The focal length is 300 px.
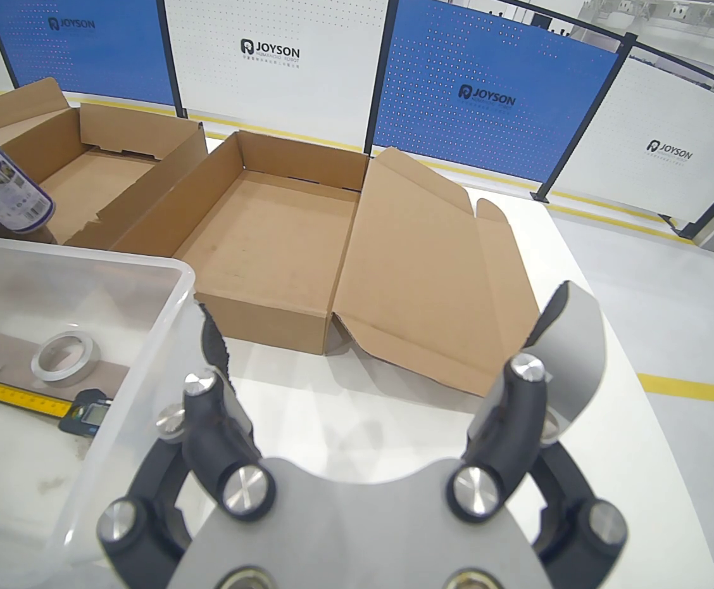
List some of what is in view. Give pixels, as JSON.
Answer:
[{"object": "can", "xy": [1, 187]}]

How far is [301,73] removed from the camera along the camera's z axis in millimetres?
2007

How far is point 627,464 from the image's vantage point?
274 millimetres

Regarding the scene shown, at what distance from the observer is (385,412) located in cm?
28.1

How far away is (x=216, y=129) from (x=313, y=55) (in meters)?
0.901

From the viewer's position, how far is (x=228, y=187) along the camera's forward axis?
18.33 inches

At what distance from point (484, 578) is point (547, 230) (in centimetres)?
60.0

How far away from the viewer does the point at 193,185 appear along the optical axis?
382 millimetres

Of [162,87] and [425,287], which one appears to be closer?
[425,287]

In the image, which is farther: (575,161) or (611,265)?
(575,161)

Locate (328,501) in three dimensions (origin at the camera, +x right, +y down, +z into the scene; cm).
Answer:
(-0.5, 4.1, 5.9)

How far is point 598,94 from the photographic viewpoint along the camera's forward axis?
179.8cm

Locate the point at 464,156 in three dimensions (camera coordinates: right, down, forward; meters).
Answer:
(0.837, -1.066, 2.266)

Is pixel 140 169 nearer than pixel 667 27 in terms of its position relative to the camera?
Yes

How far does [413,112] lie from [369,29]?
1.879 feet

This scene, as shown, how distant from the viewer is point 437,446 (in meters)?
0.267

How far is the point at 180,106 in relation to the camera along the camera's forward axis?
7.378ft

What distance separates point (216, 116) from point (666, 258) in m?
3.531
